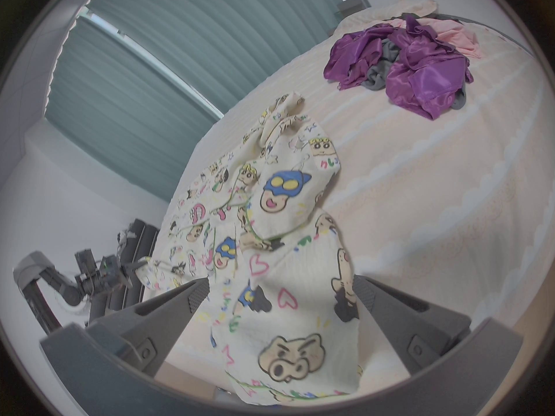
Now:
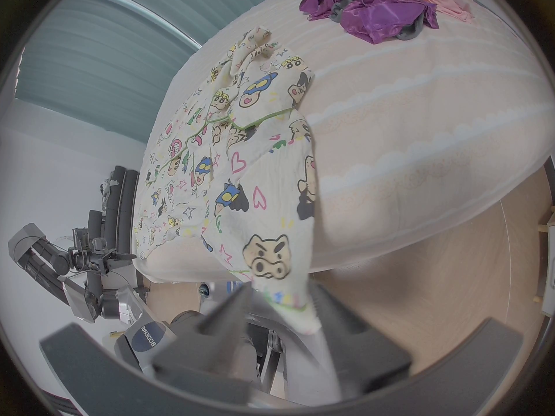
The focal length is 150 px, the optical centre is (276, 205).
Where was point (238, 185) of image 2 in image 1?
moved
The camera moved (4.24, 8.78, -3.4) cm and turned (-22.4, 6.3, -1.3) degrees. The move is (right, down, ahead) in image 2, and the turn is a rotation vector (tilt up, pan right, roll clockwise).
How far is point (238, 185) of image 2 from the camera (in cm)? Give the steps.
Match in image 1: it moved, so can't triangulate
Estimated depth ≈ 15.2 cm
